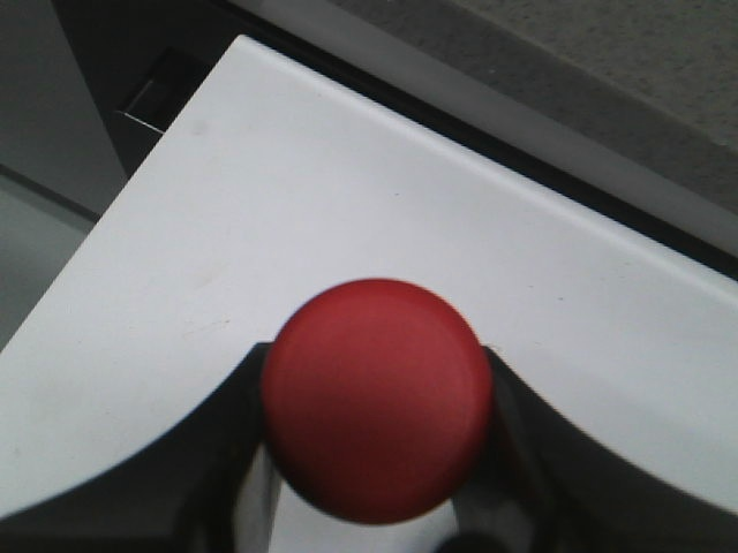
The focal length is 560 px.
### Between the point at (275, 398) and the point at (105, 464), how far is it in meters? Roughly is fine. Reply in plain English.
About 0.22 meters apart.

### Tell me the distance between the point at (21, 404) and the point at (615, 438). (in meters) Roughly is fine. Reply in plain English.
Roughly 0.31 meters in a straight line.

### the depth at the point at (21, 404) in meters? Roughly is fine. Reply in plain English.
Approximately 0.28 meters.

### Distance from camera: which is greater, the point at (105, 464) or the point at (275, 398)? Reply in plain English.
The farther one is the point at (105, 464).

